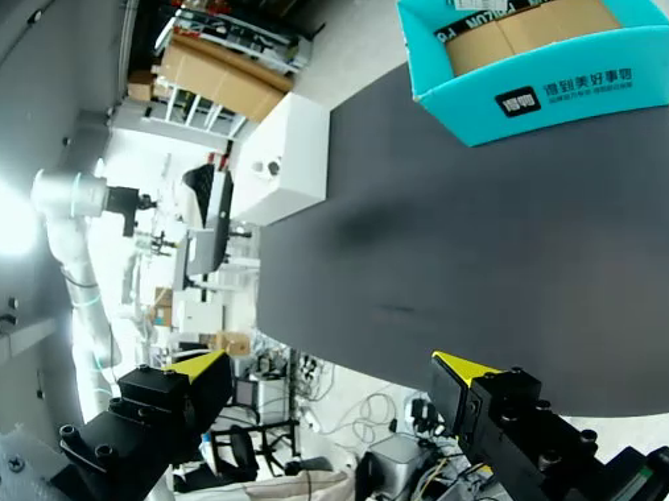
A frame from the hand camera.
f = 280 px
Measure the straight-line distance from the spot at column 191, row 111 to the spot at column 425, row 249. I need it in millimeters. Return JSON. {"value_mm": 5226}
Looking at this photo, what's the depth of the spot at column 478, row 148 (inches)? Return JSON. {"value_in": 15.7}
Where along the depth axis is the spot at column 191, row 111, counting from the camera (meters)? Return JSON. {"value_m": 4.135}
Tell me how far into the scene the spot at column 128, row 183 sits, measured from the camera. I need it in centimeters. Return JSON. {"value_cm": 397.0}
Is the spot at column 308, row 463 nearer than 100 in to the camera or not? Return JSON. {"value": true}
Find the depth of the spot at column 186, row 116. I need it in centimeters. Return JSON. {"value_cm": 450.3}
